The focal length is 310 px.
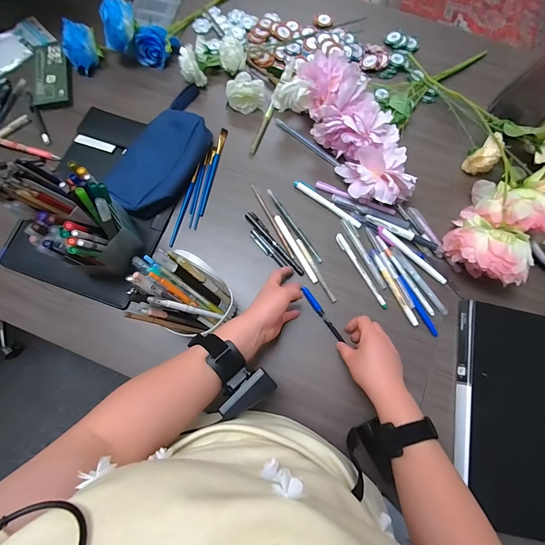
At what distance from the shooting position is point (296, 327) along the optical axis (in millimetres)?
500

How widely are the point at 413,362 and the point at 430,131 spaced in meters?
0.45

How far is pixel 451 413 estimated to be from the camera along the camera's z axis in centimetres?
46.8

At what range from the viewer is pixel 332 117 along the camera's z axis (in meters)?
0.53

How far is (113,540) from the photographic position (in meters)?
0.15

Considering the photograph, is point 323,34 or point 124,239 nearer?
point 124,239

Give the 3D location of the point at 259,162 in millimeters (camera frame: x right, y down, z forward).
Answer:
(-24, -206, 582)

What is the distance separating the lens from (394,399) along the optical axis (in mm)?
380

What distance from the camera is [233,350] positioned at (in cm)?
36.0

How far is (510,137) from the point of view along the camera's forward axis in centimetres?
53.4

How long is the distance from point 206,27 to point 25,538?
2.690 feet

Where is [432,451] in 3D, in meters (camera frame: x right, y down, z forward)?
(0.170, 0.191, 0.332)

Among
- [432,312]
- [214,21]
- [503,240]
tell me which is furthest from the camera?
[214,21]

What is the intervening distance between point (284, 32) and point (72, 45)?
1.346 ft

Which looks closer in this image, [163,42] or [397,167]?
[397,167]

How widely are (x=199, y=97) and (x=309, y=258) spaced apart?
1.301ft

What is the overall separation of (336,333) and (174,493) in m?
0.35

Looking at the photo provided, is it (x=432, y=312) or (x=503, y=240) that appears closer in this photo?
(x=503, y=240)

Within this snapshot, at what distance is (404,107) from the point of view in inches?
22.49

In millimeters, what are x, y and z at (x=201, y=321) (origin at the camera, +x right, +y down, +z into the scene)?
(-105, 72, 459)

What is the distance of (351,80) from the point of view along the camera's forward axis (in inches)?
20.59

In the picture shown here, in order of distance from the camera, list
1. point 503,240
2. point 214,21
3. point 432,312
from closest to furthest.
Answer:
point 503,240
point 432,312
point 214,21

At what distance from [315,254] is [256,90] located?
12.90 inches
